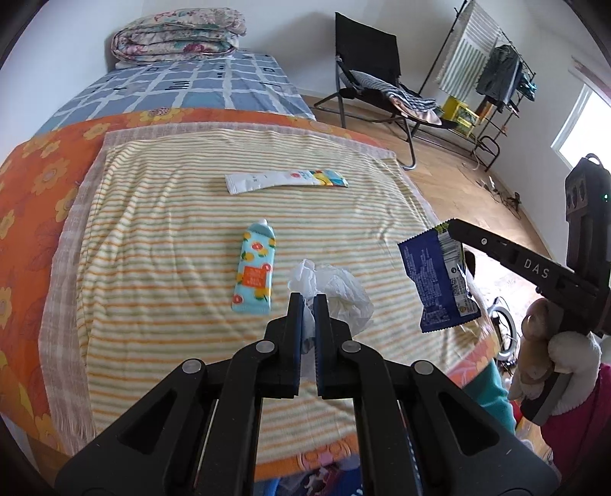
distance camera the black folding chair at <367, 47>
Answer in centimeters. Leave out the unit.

102.6

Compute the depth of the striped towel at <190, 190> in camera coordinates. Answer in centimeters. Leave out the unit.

25.3

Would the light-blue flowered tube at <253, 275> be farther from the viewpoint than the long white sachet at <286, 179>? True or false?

false

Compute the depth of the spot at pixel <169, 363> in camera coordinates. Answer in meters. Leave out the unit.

0.146

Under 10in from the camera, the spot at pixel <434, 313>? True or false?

true

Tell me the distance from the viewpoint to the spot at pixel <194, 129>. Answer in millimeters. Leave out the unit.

327

